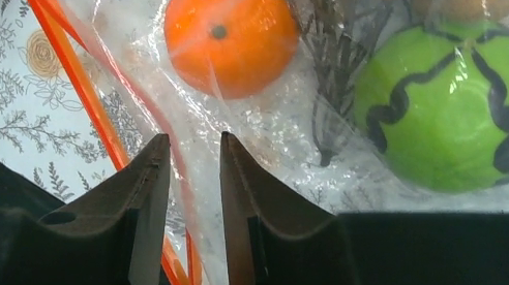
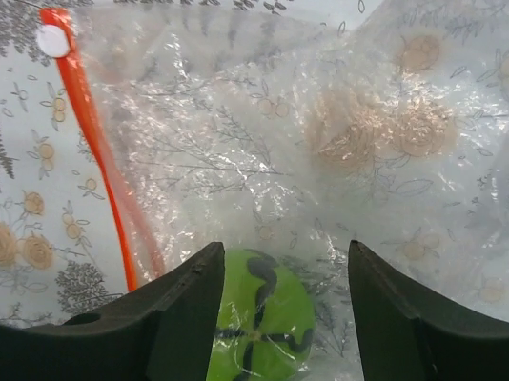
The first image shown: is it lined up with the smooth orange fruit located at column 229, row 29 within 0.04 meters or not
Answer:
yep
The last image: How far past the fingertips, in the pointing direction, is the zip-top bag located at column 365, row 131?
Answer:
The gripper's remaining advance to be level with the zip-top bag located at column 365, row 131 is 0.082 meters.
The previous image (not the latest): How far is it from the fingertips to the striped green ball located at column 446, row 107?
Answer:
The distance from the fingertips to the striped green ball located at column 446, row 107 is 0.100 meters.
